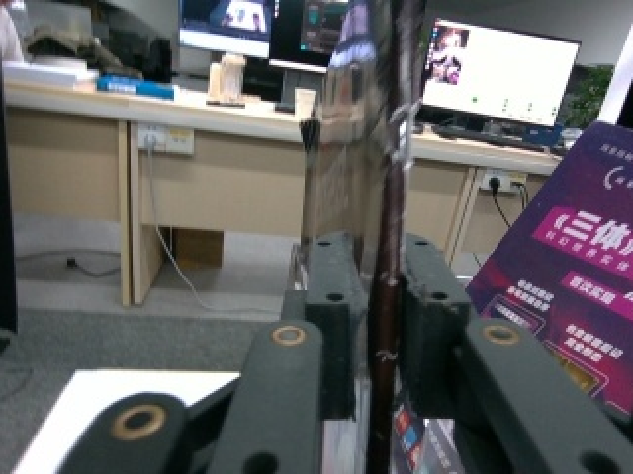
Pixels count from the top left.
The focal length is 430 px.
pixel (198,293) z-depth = 175.5 cm
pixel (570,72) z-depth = 165.9 cm
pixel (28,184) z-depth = 140.1 cm
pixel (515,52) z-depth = 167.2 cm
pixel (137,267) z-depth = 155.9 cm
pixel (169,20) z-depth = 406.6 cm
